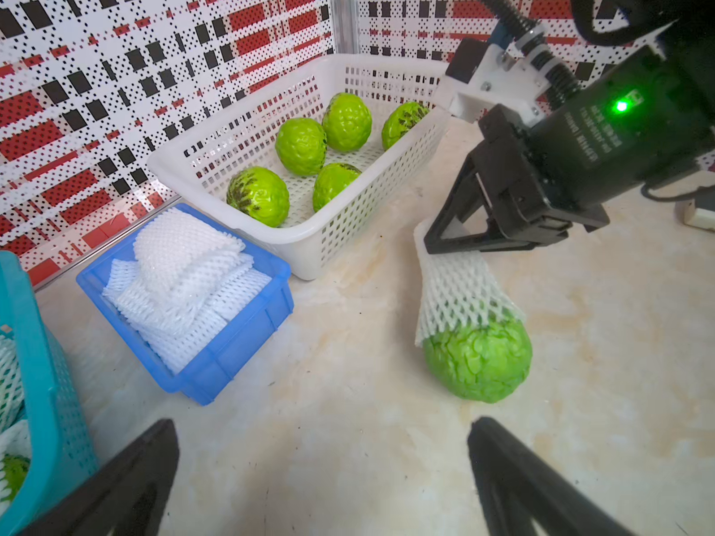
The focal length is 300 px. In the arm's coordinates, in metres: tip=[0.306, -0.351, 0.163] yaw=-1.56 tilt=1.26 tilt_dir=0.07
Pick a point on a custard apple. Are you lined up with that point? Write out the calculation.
Custard apple: at (479, 360)
Going straight down, the gripper lands at: (364, 513)
Offset right in the picture: about 0.087 m
Offset up in the picture: about 0.067 m
Picture right, in the arm's axes = (cos(yaw), sin(yaw)) = (cos(-1.56), sin(-1.56)) = (0.011, -1.000)
Picture up, in the arm's axes = (-sin(yaw), cos(yaw)) = (1.000, 0.011)
Move = offset right * picture right + offset up * picture up = 0.087 * (0.011, -1.000) + 0.067 * (1.000, 0.011) = (0.068, -0.086) m
Target = tip + move = (0.306, -0.351) + (0.068, -0.086) = (0.374, -0.437) m
Length of the move = sqrt(0.068^2 + (-0.086)^2) = 0.110 m
Lined up (within 0.02 m)? 0.110 >= 0.02, so no
